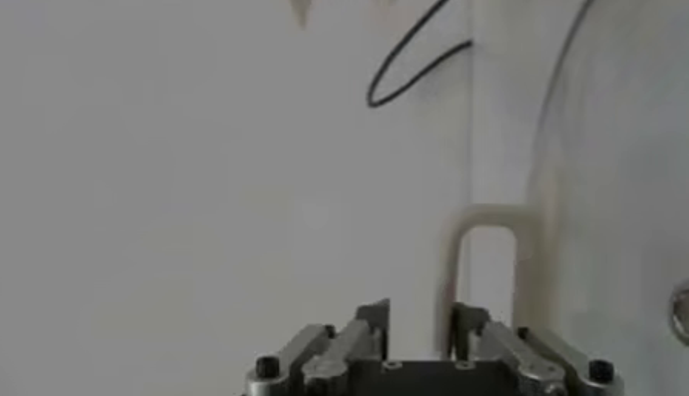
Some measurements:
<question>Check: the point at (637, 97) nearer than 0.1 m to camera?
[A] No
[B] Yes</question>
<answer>A</answer>
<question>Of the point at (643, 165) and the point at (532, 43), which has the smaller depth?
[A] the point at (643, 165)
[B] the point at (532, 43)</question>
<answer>A</answer>
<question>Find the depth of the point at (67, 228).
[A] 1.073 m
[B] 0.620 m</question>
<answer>B</answer>
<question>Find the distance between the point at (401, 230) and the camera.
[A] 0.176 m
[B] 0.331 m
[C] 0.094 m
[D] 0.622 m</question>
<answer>D</answer>
